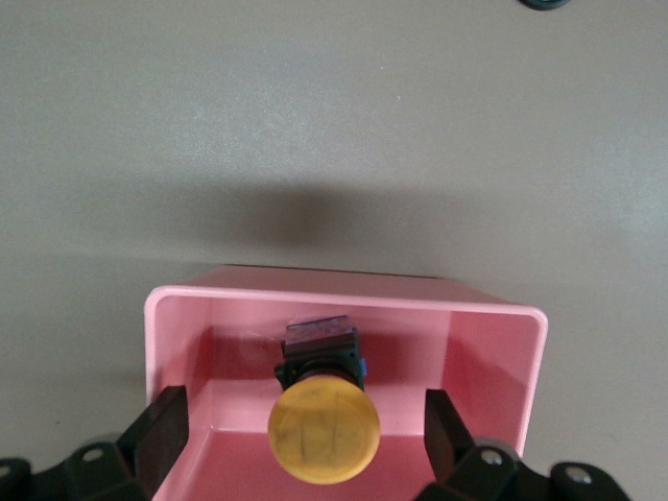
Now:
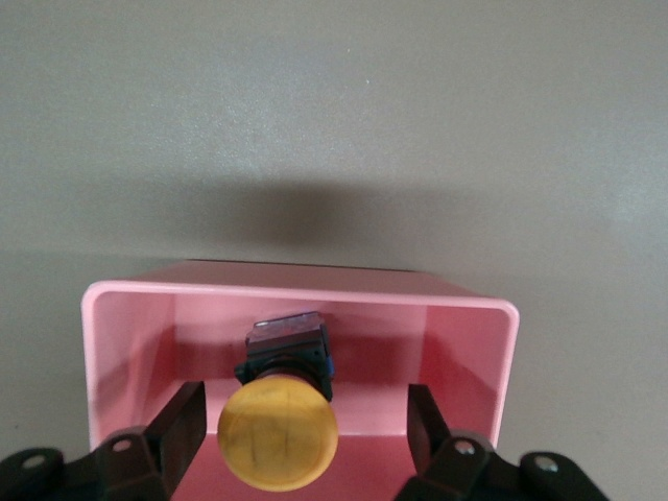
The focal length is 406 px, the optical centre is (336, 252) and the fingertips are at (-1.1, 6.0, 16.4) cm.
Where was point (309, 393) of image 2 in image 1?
[354, 393]
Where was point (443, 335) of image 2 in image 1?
[468, 339]
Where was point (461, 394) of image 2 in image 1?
[488, 396]
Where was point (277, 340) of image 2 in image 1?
[313, 343]
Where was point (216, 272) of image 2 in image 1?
[253, 278]
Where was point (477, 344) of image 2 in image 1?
[505, 349]
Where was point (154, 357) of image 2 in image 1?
[196, 357]
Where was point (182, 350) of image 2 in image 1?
[218, 350]
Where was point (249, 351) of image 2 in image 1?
[287, 352]
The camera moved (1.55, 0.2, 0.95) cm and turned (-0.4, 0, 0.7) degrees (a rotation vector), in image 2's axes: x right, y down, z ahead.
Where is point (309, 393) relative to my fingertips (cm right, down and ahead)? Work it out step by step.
Match in image 1: (354, 393)
Lens distortion: small
Without the rotation = (354, 393) rotated by (0.4, 0, -0.7) degrees = (356, 390)
Shift in x = 356 - 309 = 47 px
Pixels from centre = 356 - 336 = 20 px
Depth = (focal length × move right - pixels from centre × move ahead) / shift = (406 × 1.55 - 20 × 0.95) / 47 = (629.3 - 19) / 47 = 610.3 / 47 = 13.0 cm
Right of the camera = (x - centre x) × depth / focal length = (309 - 336) × 13.0 / 406 = -0.9 cm
Down from the camera = (y - centre y) × depth / focal length = (393 - 252) × 13.0 / 406 = 4.5 cm
Offset = (right, down, depth) - fingertips = (-0.9, 4.5, 13.0) - (-1.1, 6.0, 16.4) = (0.2, -1.5, -3.4) cm
Between the fingers? maybe
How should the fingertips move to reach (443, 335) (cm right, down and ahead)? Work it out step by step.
Match in image 1: (468, 339)
Lens distortion: small
Without the rotation = (468, 339) rotated by (0.4, 0, -0.7) degrees = (469, 334)
Shift in x = 469 - 443 = 26 px
Pixels from centre = 469 - 336 = 133 px
Depth = (focal length × move right - pixels from centre × move ahead) / shift = (406 × 1.55 - 133 × 0.95) / 26 = (629.3 - 126.35) / 26 = 502.95 / 26 = 19.3 cm
Right of the camera = (x - centre x) × depth / focal length = (443 - 336) × 19.3 / 406 = 5.1 cm
Down from the camera = (y - centre y) × depth / focal length = (335 - 252) × 19.3 / 406 = 3.9 cm
Offset = (right, down, depth) - fingertips = (5.1, 3.9, 19.3) - (-1.1, 6.0, 16.4) = (6.2, -2.1, 2.9) cm
Between the fingers? no
